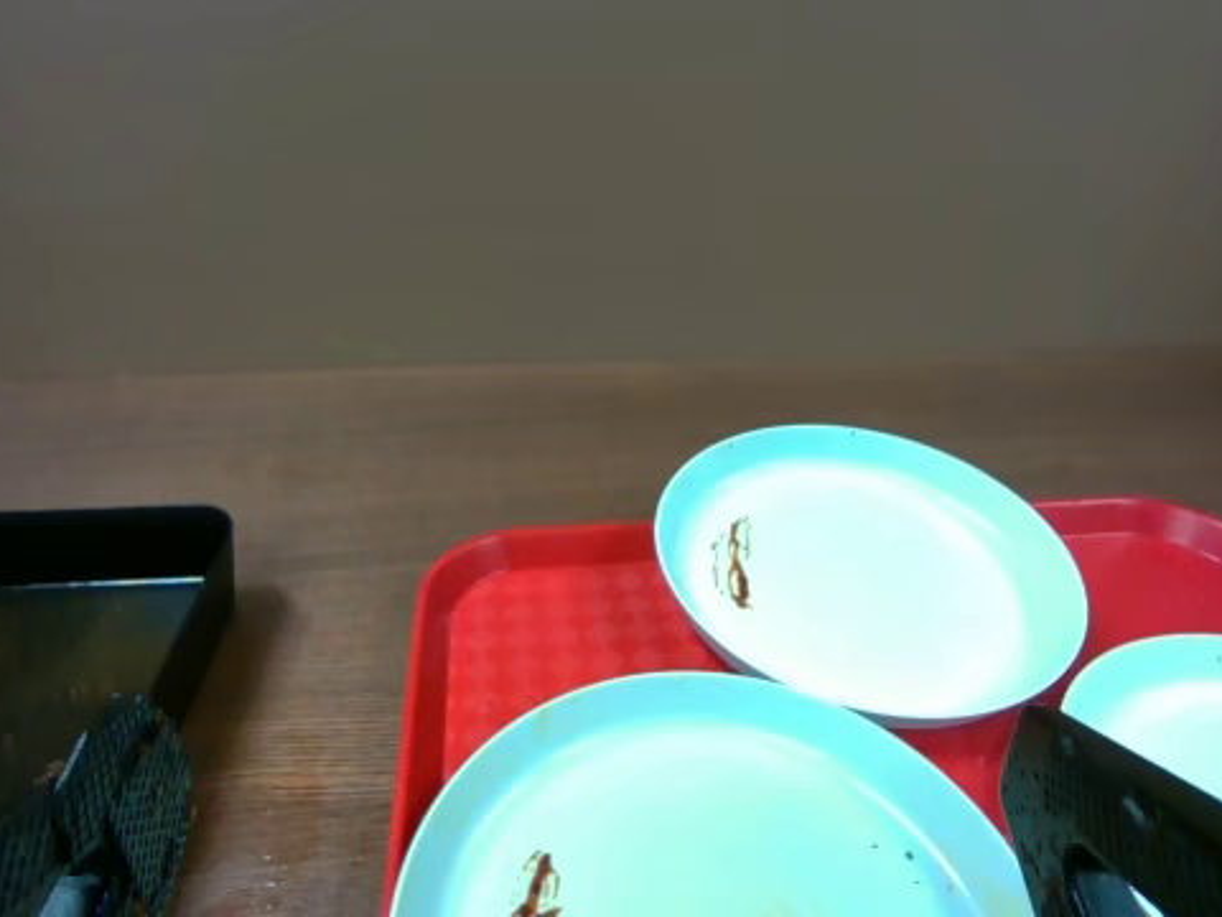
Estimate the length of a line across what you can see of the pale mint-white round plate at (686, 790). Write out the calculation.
True size ≈ 16.7 cm
Edges: (439, 794), (963, 794)
Size in pixels = 963 − 439 = 524 px
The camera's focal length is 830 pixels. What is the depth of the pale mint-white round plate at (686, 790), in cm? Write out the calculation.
Depth = focal length × true size / size in pixels = 830 × 16.7 / 524 = 26.5 cm
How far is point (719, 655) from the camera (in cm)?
34.7
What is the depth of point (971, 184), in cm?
59.1
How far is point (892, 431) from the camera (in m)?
0.530
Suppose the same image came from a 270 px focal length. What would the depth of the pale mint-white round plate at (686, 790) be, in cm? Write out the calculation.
Depth = focal length × true size / size in pixels = 270 × 16.7 / 524 = 8.6 cm
